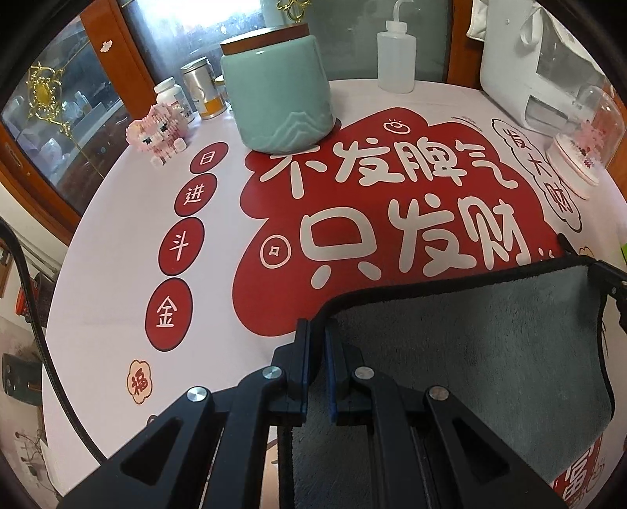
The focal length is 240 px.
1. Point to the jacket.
I'd need a view that shows the jacket, and this one doesn't.
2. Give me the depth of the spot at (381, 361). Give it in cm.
The depth is 12.9 centimeters.
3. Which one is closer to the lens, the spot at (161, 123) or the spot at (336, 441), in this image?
I'd say the spot at (336, 441).
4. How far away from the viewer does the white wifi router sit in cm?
I can't tell, because I don't see any white wifi router.
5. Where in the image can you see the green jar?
(280, 94)
